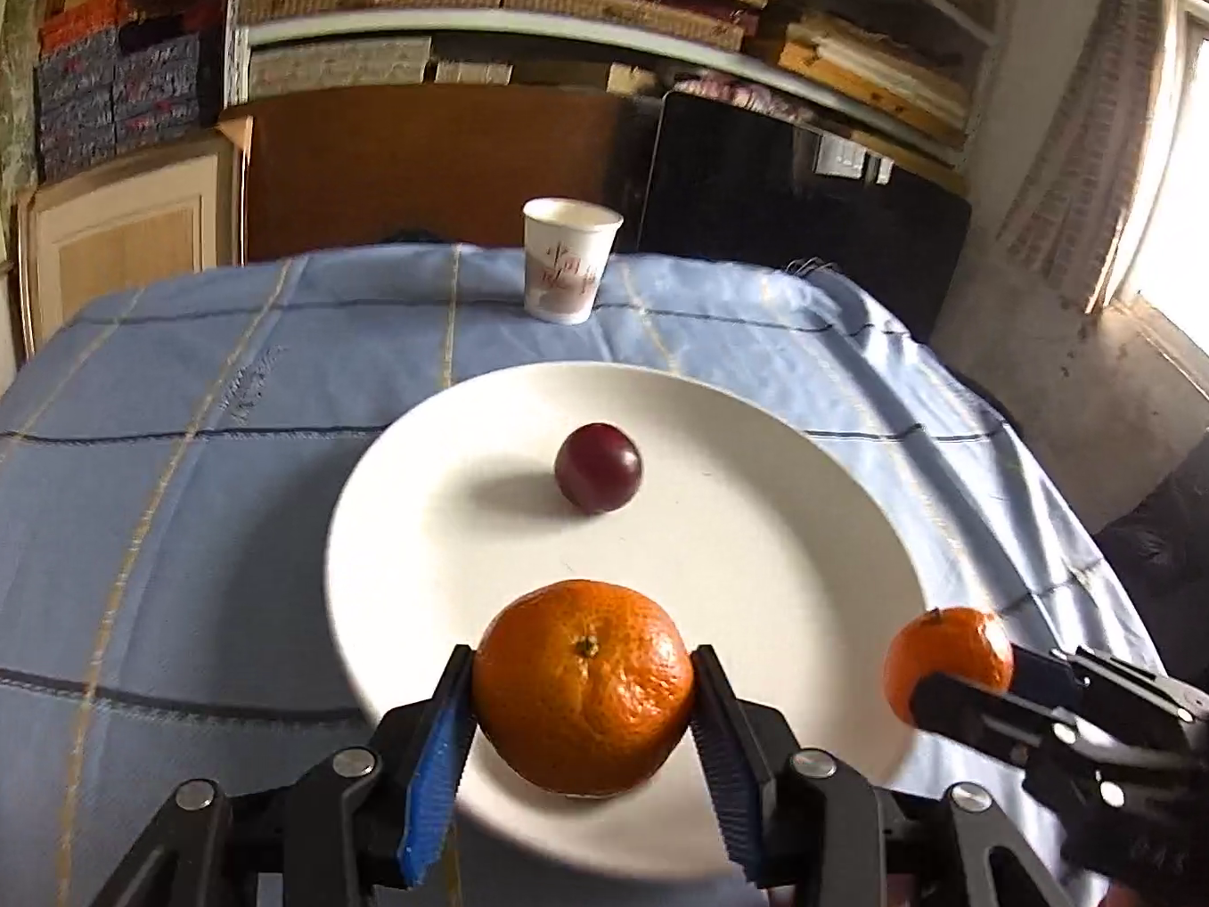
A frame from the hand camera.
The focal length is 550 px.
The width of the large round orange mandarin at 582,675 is 0.044 meters.
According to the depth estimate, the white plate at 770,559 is 0.258 meters from the camera.
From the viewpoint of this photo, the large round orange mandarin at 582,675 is 0.097 meters away.
